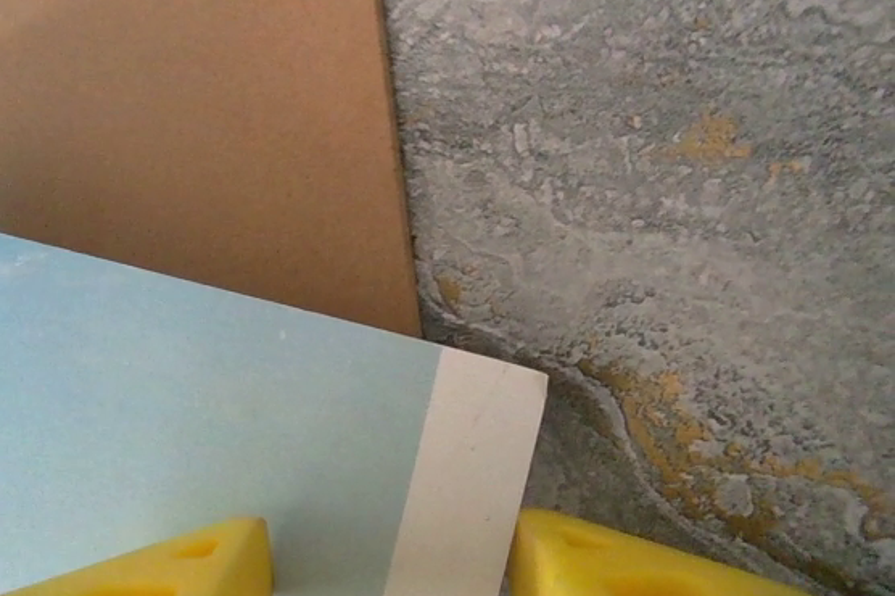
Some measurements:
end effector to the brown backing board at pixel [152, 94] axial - 11.7 cm
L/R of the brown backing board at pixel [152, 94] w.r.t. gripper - left
